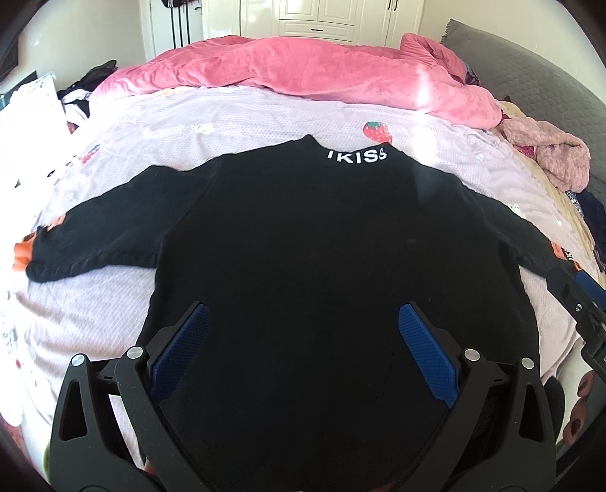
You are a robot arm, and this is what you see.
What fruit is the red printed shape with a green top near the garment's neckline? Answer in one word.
Strawberry

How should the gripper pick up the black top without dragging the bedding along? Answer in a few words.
Pinch only the top's fabric, lift gently

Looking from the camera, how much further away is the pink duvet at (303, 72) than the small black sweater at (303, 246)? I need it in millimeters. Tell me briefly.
215 millimeters.

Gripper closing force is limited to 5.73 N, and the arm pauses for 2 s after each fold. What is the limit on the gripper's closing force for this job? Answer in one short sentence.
The closing force is limited to 5.73 N.

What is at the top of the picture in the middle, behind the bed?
It is a white cabinet with drawers and doors.

